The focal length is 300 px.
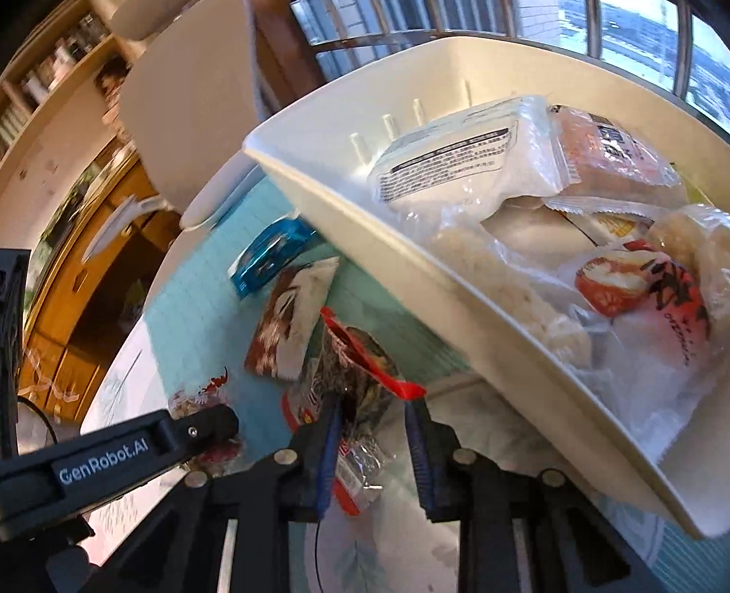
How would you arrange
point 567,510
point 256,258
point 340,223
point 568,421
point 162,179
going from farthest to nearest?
point 162,179 → point 256,258 → point 340,223 → point 568,421 → point 567,510

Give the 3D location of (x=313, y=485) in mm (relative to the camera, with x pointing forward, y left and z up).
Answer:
(67, 14, -49)

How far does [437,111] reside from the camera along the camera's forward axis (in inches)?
10.26

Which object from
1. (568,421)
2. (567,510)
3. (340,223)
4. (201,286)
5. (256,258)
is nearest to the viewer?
(567,510)

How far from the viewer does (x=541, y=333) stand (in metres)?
0.088

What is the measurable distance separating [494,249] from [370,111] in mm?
192

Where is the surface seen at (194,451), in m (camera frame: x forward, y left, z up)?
(0.106, 0.078, -0.068)

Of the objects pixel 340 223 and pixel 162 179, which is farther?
pixel 162 179

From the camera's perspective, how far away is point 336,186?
24.6 cm

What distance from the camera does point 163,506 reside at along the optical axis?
0.160 ft

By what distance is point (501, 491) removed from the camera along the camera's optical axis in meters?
0.056

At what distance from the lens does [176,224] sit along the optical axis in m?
0.787

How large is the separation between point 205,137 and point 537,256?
0.626 meters

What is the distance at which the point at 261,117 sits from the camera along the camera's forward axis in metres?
0.438

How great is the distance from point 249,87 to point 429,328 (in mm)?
501

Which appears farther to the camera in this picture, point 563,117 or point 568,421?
point 563,117

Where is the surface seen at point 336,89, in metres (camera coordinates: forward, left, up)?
(0.197, 0.024, 0.166)

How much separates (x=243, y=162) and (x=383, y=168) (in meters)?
0.215

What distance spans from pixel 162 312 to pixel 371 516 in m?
0.277

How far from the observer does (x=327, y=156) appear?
230 millimetres

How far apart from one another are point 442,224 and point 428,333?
0.216ft

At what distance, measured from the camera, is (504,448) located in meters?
0.120

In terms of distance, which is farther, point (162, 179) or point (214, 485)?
point (162, 179)
